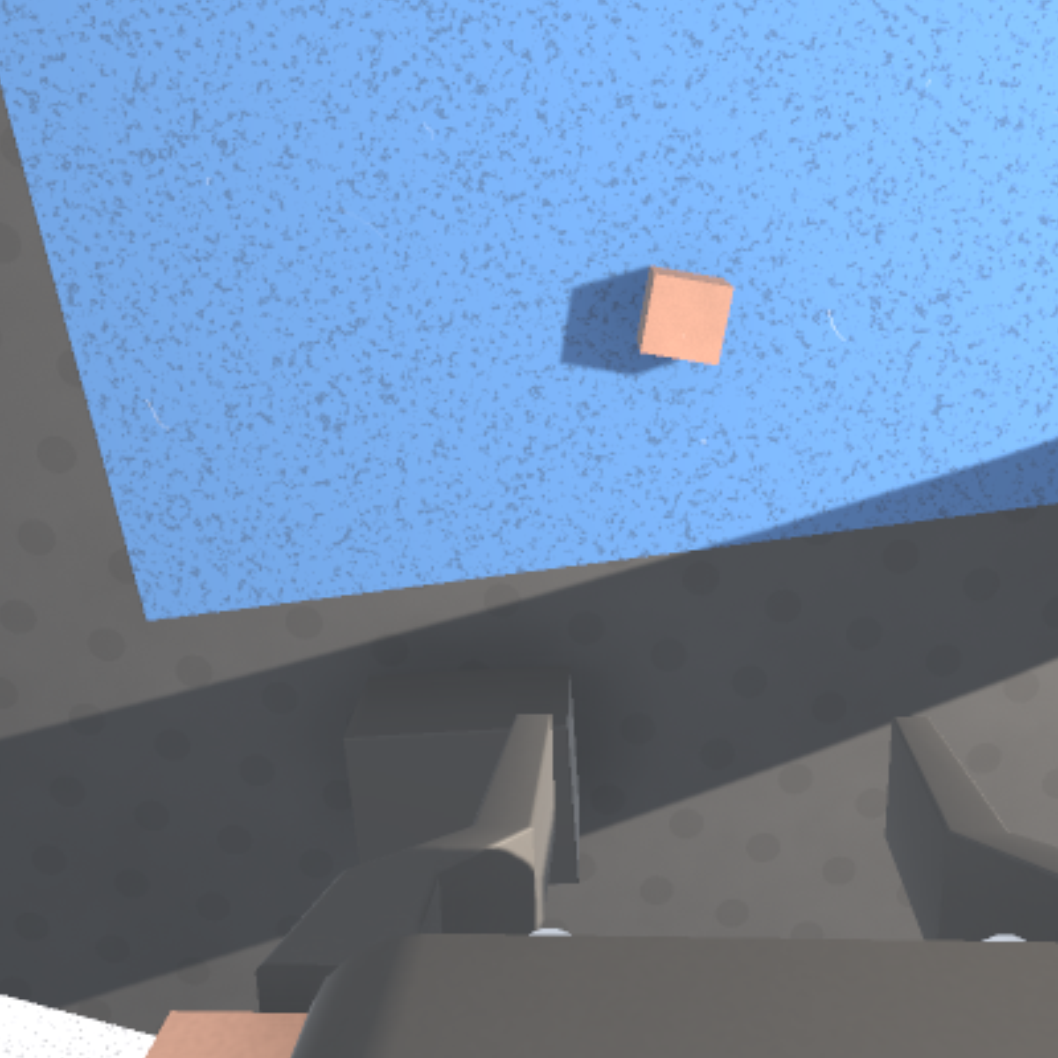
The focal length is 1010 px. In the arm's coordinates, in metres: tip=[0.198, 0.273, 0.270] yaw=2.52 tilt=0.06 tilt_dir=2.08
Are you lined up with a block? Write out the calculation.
Block: at (683, 316)
Going straight down, the gripper lands at: (632, 375)
Gap right in the picture ≈ 0.016 m
Gap up in the picture ≈ 0.025 m
Picture right, in the arm's axes = (cos(yaw), sin(yaw)) = (cos(2.52), sin(2.52)) = (-0.813, 0.582)
Picture up, in the arm's axes = (-sin(yaw), cos(yaw)) = (-0.582, -0.813)
Move = gap right × picture right + gap up × picture up = 0.016 × (-0.813, 0.582) + 0.025 × (-0.582, -0.813) = (-0.028, -0.011) m
New position = tip + move = (0.198, 0.273) + (-0.028, -0.011) = (0.170, 0.262) m
Distance to move = √((-0.028)² + (-0.011)²) = 0.030 m
Lined up (within 0.02 m)? 0.030 ≥ 0.02, so no
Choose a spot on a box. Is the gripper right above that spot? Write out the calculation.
Box: at (450, 755)
Going straight down, the gripper lands at: (632, 375)
Gap right in the picture ≈ -0.066 m
Gap up in the picture ≈ -0.127 m
Picture right, in the arm's axes = (cos(yaw), sin(yaw)) = (cos(2.52), sin(2.52)) = (-0.813, 0.582)
Picture up, in the arm's axes = (-sin(yaw), cos(yaw)) = (-0.582, -0.813)
Move = gap right × picture right + gap up × picture up = -0.066 × (-0.813, 0.582) + (-0.127) × (-0.582, -0.813) = (0.128, 0.065) m
New position = tip + move = (0.198, 0.273) + (0.128, 0.065) = (0.326, 0.338) m
Distance to move = √(0.128² + 0.065²) = 0.144 m
Lined up (within 0.02 m)? 0.144 ≥ 0.02, so no
